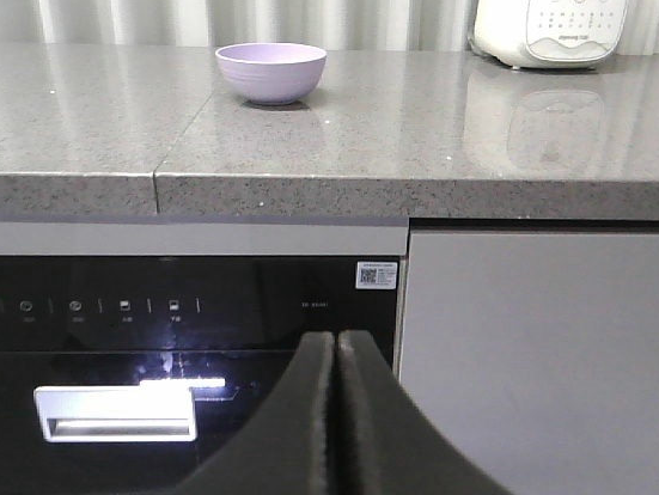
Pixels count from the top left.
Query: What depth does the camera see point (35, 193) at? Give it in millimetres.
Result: Close to 515 mm.
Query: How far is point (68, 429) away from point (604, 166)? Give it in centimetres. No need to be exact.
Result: My estimate is 61 cm.
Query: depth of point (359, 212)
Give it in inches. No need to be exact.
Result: Looks like 21 in.
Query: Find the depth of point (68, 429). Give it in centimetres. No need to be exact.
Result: 66 cm or so.
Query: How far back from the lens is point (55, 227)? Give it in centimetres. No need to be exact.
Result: Roughly 54 cm.
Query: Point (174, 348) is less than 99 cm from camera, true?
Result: yes
